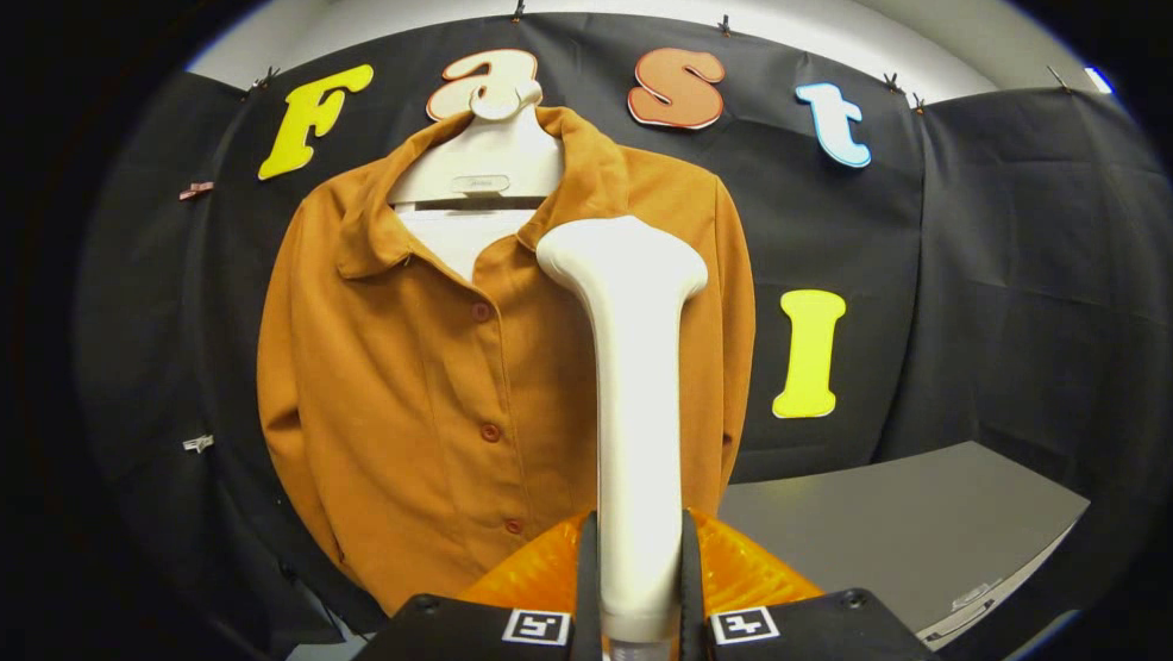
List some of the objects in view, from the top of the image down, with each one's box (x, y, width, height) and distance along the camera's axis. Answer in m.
1. white garment hanger: [387, 80, 177, 132]; 0.256 m
2. orange button-up shirt: [257, 107, 497, 506]; 0.254 m
3. yellow letter: [772, 289, 74, 130]; 0.762 m

